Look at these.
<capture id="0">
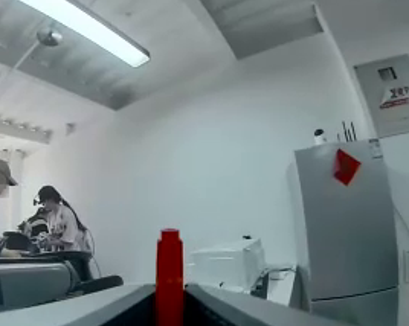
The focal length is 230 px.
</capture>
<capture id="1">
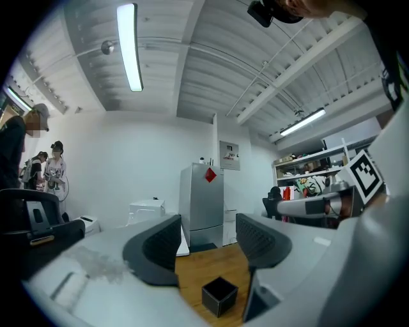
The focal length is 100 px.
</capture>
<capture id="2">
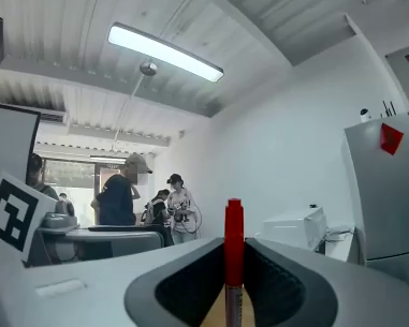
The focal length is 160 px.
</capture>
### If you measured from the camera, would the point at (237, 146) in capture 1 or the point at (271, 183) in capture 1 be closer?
the point at (237, 146) in capture 1

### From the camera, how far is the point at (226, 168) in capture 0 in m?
2.07 m

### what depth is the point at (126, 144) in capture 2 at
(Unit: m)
4.58 m

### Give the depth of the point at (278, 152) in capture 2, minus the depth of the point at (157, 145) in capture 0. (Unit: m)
-0.71 m

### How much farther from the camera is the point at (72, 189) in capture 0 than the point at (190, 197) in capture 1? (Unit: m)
2.00 m

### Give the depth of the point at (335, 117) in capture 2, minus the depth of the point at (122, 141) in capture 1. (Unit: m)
-0.23 m

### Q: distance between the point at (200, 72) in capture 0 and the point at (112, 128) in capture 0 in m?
1.39 m

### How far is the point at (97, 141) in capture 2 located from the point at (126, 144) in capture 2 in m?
0.83 m

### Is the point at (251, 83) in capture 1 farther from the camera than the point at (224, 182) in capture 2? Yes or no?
no

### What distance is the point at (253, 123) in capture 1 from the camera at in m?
2.31 m

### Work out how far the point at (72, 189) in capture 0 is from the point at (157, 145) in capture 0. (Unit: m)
1.69 m

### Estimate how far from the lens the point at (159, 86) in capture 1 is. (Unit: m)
1.36 m

